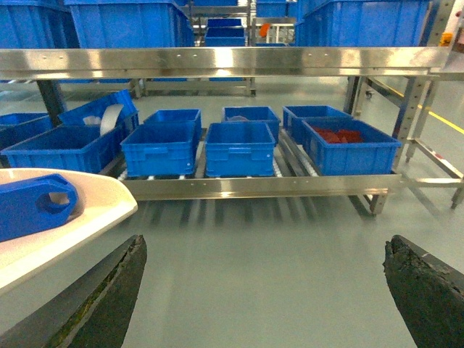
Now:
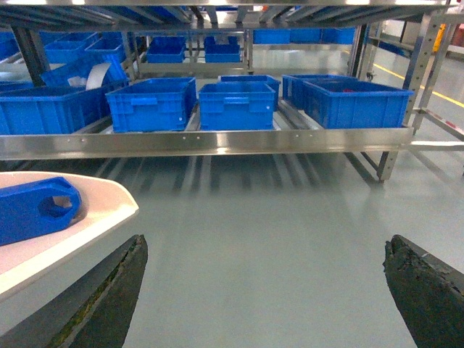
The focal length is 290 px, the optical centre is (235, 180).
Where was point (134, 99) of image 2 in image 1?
[146, 148]
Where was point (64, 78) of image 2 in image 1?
[80, 118]
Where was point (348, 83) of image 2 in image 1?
[344, 122]
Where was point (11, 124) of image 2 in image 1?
hidden
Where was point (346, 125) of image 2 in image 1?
[340, 171]
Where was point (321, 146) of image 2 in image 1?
[317, 190]
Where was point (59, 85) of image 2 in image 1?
[76, 125]
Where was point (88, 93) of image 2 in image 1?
[104, 137]
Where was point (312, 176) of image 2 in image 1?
[310, 208]
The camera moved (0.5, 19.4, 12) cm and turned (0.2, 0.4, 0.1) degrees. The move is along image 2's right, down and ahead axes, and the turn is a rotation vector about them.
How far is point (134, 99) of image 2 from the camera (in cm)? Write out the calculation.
Same point in image 1: (146, 148)
Lens distortion: small
Without the rotation = (146, 148) rotated by (-0.2, -0.4, -0.1) degrees = (144, 149)
Parallax in y = 149 − 99 = 50 px
Pixels from centre = 149 − 180 = -31 px
Depth = (focal length × move down − pixels from centre × move ahead) ÷ parallax = (290 × 19.4 − (-31) × 12) ÷ 50 = (5626 − (-372)) ÷ 50 = 5998 ÷ 50 = 120.0 cm
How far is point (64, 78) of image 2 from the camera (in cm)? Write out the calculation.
Same point in image 1: (80, 118)
Lens distortion: small
Without the rotation = (80, 118) rotated by (-0.2, -0.4, -0.1) degrees = (77, 119)
Parallax in y = 119 − 78 = 41 px
Pixels from centre = 119 − 180 = -61 px
Depth = (focal length × move down − pixels from centre × move ahead) ÷ parallax = (290 × 19.4 − (-61) × 12) ÷ 41 = (5626 − (-732)) ÷ 41 = 6358 ÷ 41 = 155.1 cm
